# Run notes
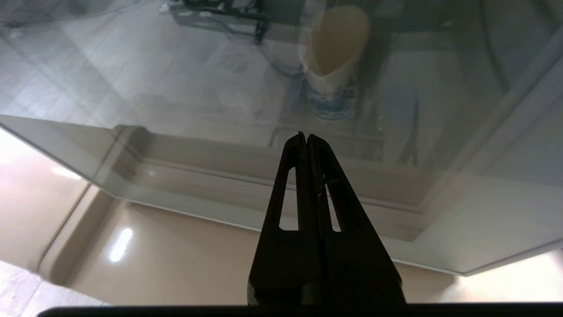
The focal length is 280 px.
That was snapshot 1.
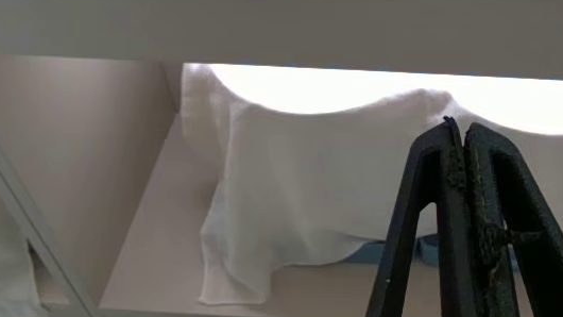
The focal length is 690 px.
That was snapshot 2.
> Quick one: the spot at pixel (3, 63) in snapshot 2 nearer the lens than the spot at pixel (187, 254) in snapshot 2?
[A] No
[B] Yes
B
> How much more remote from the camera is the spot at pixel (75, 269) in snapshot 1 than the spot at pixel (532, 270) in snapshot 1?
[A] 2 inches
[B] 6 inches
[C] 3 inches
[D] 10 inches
A
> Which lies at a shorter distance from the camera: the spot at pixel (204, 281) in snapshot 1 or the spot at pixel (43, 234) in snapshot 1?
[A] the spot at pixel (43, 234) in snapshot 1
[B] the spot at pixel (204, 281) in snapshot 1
B
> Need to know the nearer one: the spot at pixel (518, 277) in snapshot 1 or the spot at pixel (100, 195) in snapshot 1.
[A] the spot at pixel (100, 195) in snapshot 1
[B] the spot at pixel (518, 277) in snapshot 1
B
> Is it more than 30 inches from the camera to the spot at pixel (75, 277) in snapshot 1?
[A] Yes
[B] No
B
